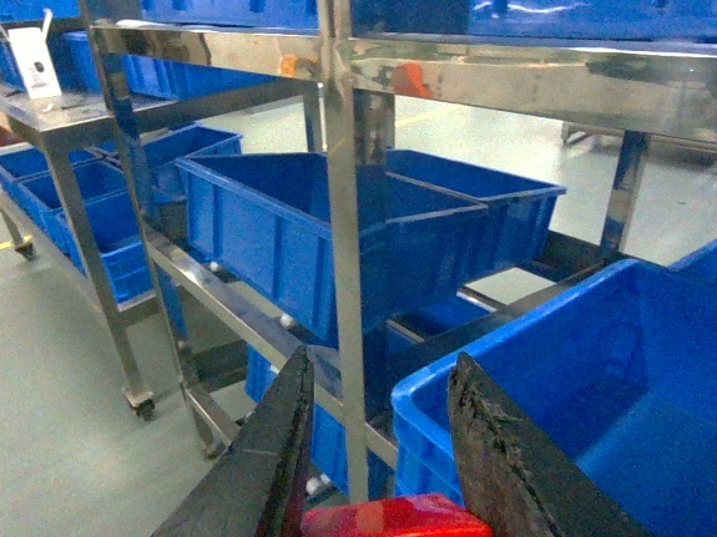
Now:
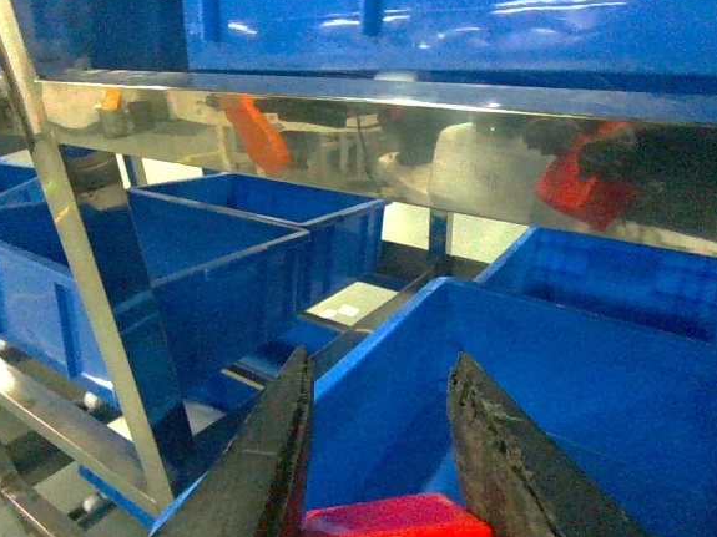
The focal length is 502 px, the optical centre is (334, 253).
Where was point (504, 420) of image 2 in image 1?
on the gripper
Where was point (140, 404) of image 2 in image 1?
[359, 315]
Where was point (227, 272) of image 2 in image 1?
[416, 229]
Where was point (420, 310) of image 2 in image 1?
[602, 288]
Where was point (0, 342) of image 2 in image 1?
[214, 264]
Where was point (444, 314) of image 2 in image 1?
[627, 296]
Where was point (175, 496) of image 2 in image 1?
[364, 401]
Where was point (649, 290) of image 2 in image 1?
out of view
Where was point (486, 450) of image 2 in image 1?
on the gripper
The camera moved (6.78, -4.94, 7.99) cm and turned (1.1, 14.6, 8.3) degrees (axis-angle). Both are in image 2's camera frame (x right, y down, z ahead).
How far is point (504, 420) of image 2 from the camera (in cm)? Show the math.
In image 1: it moves with the camera, so can't triangulate
Depth ≈ 7.7 cm
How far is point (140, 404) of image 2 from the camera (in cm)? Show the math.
In image 1: (359, 315)
Lens distortion: small
Without the rotation = (359, 315) rotated by (-1.1, -14.6, -8.3) degrees = (240, 331)
Shift in x = 240 - 140 = 100 px
Pixels from centre = 240 - 334 = -94 px
Depth = (focal length · move right - pixels from centre · move ahead) / shift = (502 · 6.78 - (-94) · 7.99) / 100 = (3403.56 - (-751.06)) / 100 = 4154.62 / 100 = 41.5 cm
